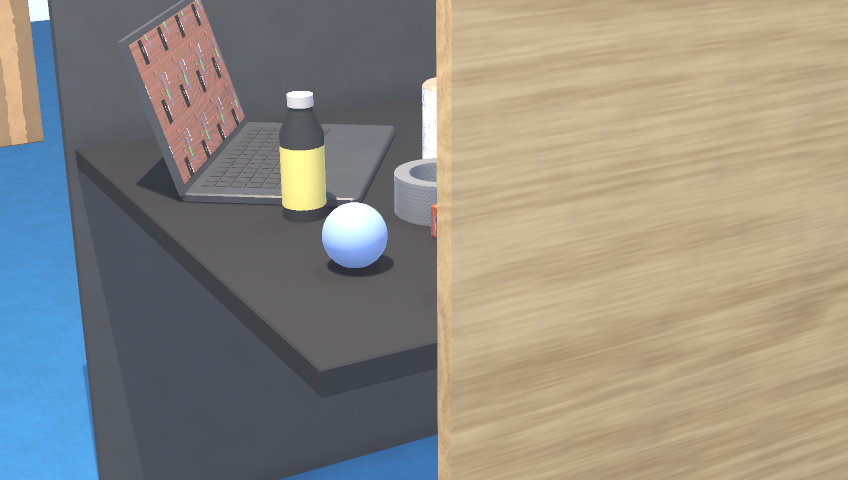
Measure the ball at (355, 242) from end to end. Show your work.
Real size: about 6.7 cm
Endpoints: (355, 202), (355, 267)
Apparent size = 267 - 202 = 65 px
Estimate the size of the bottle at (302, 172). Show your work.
Real size: about 15.1 cm
Endpoints: (299, 91), (305, 222)
Apparent size = sqrt((305 - 299)^2 + (222 - 91)^2) = 131 px
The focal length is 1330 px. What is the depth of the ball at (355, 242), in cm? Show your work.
Distance = focal length * real size / apparent size = 1330 * 6.7 / 65 = 137.1 cm
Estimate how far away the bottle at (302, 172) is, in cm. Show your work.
Distance = focal length * real size / apparent size = 1330 * 15.1 / 131 = 153.3 cm
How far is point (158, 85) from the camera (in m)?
1.61
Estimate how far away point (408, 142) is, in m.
1.84
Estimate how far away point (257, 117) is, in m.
1.95
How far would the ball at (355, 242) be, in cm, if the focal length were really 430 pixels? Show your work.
Distance = focal length * real size / apparent size = 430 * 6.7 / 65 = 44.3 cm
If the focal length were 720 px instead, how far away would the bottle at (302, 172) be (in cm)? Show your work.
Distance = focal length * real size / apparent size = 720 * 15.1 / 131 = 83.0 cm
